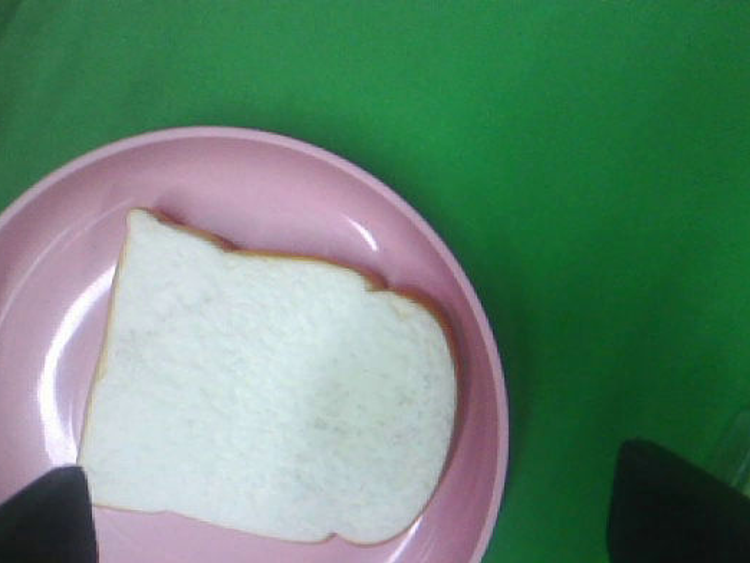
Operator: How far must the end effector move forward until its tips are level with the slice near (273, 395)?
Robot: Around 126 mm.
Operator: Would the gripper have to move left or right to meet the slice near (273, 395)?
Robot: Left.
